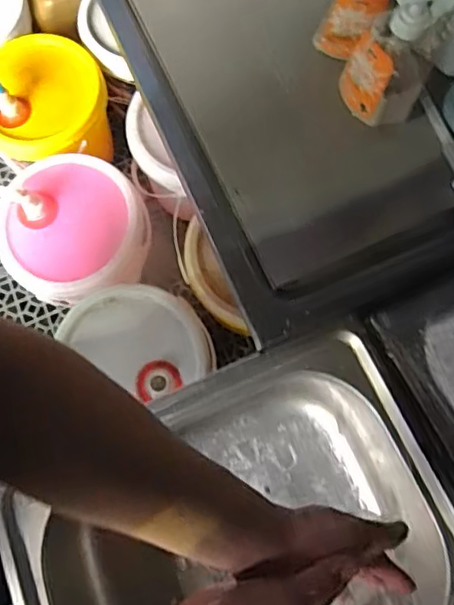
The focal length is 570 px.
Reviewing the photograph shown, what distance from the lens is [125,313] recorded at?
1101mm

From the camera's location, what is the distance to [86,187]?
1131 millimetres

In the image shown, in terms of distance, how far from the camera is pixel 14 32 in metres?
1.233

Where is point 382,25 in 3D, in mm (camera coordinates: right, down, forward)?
(167, -294, 573)

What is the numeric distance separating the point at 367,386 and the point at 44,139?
82.7 centimetres

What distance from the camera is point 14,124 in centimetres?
116.5

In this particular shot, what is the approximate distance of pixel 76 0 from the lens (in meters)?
1.202

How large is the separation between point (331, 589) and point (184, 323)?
0.673 metres

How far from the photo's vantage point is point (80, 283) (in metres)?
1.106

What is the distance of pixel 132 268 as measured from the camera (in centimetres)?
123.5

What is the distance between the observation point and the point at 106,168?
113.8 cm

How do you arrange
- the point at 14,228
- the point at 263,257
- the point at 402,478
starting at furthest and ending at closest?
the point at 14,228, the point at 402,478, the point at 263,257

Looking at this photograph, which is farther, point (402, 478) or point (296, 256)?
point (402, 478)

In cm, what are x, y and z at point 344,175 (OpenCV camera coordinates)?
(14.6, -16.1, 70.8)

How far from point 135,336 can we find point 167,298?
0.092 m

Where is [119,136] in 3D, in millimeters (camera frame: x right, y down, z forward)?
(-293, -453, 1478)

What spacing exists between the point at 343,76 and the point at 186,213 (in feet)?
1.949

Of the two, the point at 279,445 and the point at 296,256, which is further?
the point at 279,445

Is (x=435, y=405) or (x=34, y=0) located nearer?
(x=435, y=405)

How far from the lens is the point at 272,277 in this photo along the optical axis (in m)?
0.674

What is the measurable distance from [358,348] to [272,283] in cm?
12.8

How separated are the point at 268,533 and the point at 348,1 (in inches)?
21.17

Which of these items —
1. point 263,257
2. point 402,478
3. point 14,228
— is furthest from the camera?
point 14,228
